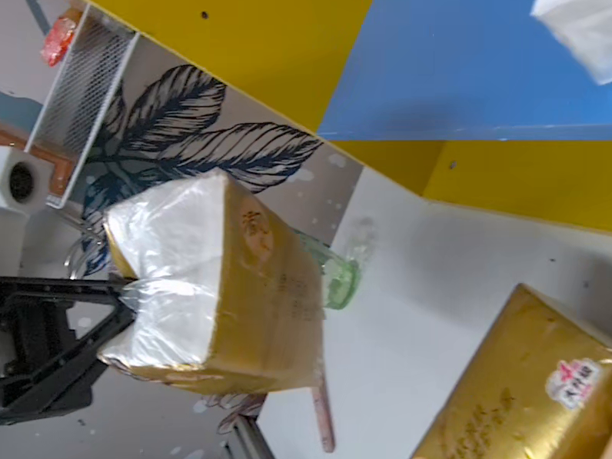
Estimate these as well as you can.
> The surface at [231, 363] from the surface at [528, 456], distance?
1) 0.10 metres
2) 0.24 metres
3) 0.16 metres
3
> The surface at [205, 456] from the surface at [266, 40], distance?
1) 0.55 metres
2) 0.35 metres
3) 0.88 metres
4) 0.22 metres
1
> The surface at [344, 380] from the surface at [118, 38], distance?
1) 1.91 metres
2) 0.92 metres
3) 3.98 metres
4) 0.44 metres
4
> Which is nearer to us in this shot, the surface at [205, 456] or the surface at [344, 380]?
1) the surface at [344, 380]
2) the surface at [205, 456]
1
> From the camera's point of view, which is nearer: the surface at [231, 363] or the surface at [528, 456]?
1) the surface at [231, 363]
2) the surface at [528, 456]
1
> For this image, is the surface at [266, 40] less than 1 metre away from the camera?
1) Yes
2) No
1
> Judge whether the surface at [520, 29] lies more than 0.1 metres away from the camera.
1) Yes
2) No
1
